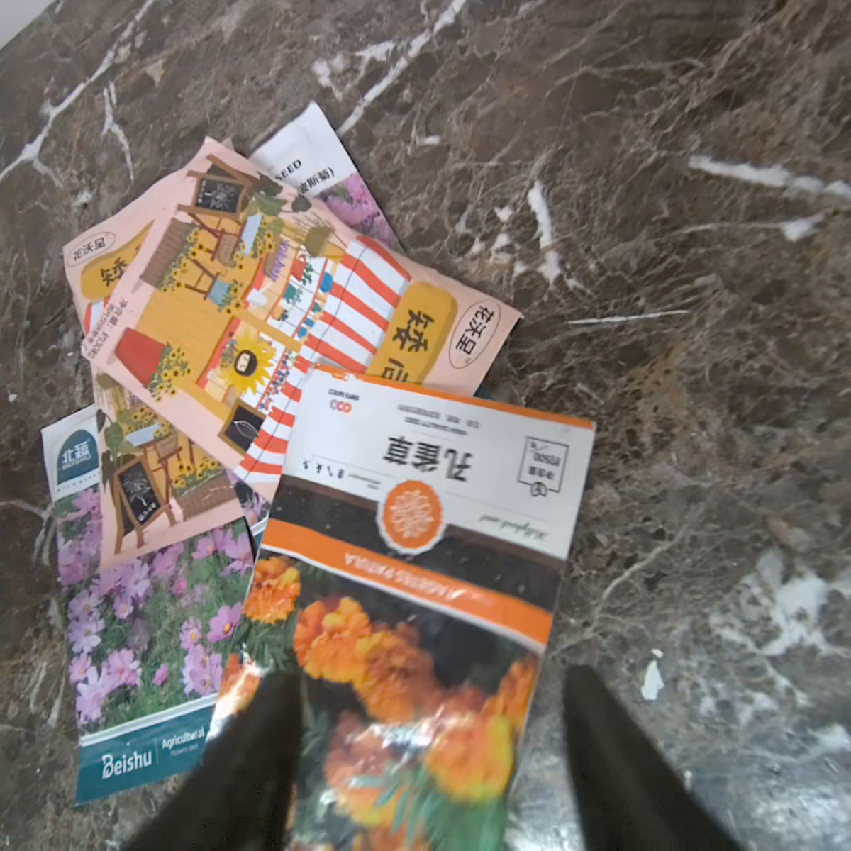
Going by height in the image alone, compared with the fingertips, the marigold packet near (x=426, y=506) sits higher.
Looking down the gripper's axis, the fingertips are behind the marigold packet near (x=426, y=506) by 0.08 m.
